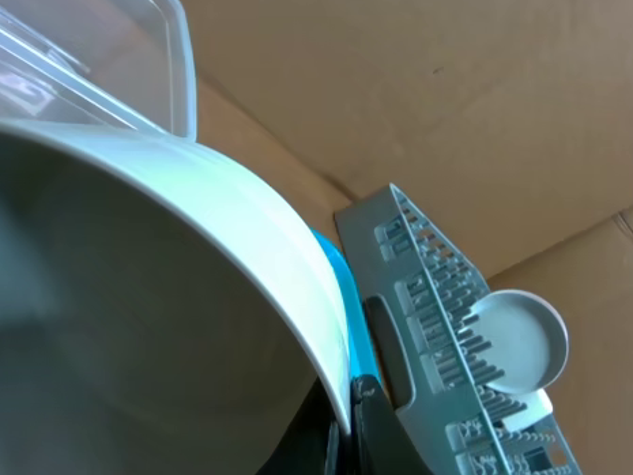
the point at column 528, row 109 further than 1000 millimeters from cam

Nope.

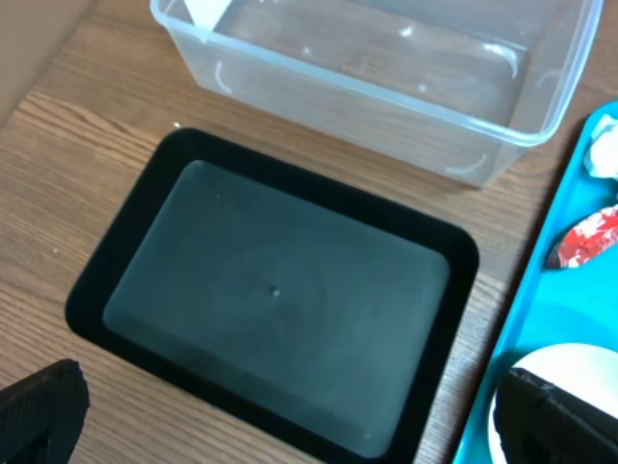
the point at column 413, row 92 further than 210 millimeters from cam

Yep.

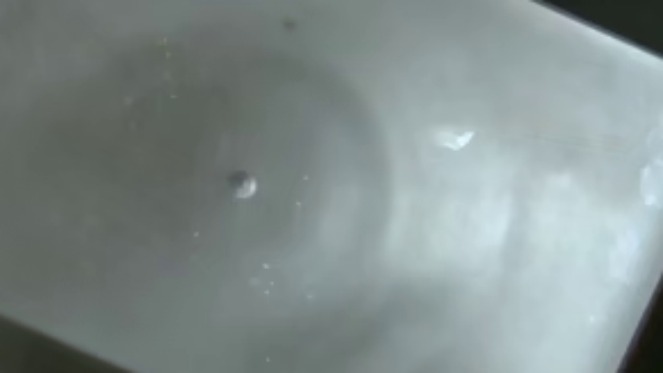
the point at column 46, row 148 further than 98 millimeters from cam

Yep.

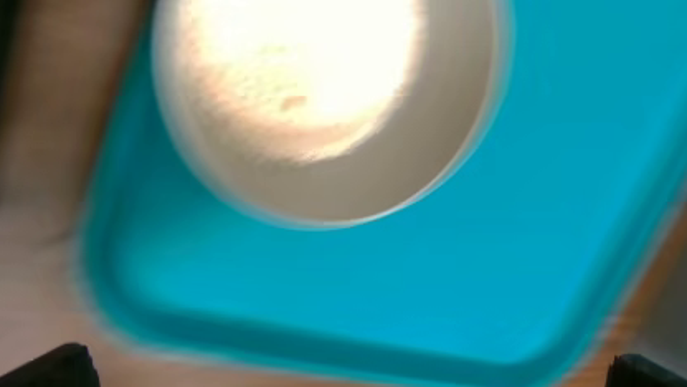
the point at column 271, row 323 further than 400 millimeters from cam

Nope.

